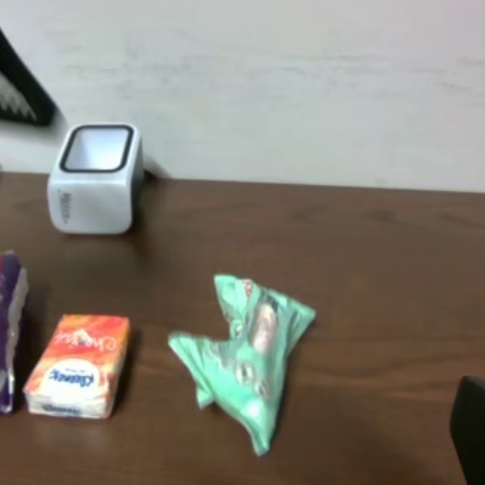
Q1. Which side of the orange packet at (72, 385), left or right as the camera sees it, would you poke so that it slides farther from the teal packet at (237, 366)?
A1. Right

Q2. To start with the rightmost of the two items in the image, which should the arm pick up, the teal packet at (237, 366) or the orange packet at (72, 385)?
A2. The teal packet

